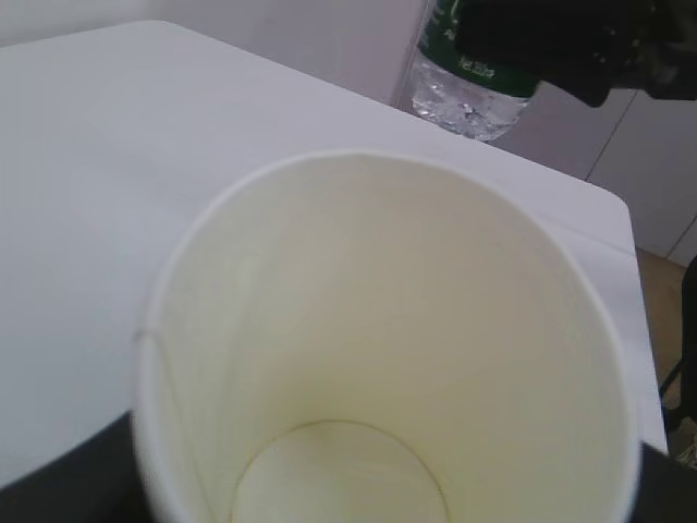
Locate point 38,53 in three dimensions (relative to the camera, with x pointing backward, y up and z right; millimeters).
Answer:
(-493, 173, -282)

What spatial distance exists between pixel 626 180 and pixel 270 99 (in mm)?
1926

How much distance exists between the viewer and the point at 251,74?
0.587 m

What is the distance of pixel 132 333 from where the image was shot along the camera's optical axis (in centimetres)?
25.9

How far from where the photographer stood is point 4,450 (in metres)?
0.201

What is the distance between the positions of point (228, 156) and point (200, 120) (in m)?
0.063

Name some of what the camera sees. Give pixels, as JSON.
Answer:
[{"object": "bottle", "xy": [468, 92]}]

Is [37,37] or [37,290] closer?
[37,290]

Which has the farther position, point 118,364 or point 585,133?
point 585,133

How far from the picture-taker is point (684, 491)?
66 millimetres

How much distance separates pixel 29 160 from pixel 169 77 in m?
0.202

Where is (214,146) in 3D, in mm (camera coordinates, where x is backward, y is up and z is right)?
(-433, 78, -109)

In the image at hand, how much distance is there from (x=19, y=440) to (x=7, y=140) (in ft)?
0.794

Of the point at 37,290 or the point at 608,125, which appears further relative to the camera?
the point at 608,125

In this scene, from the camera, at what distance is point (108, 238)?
311 mm

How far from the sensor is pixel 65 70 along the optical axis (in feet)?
1.567

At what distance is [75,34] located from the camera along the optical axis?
0.558 meters

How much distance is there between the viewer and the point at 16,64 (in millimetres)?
464
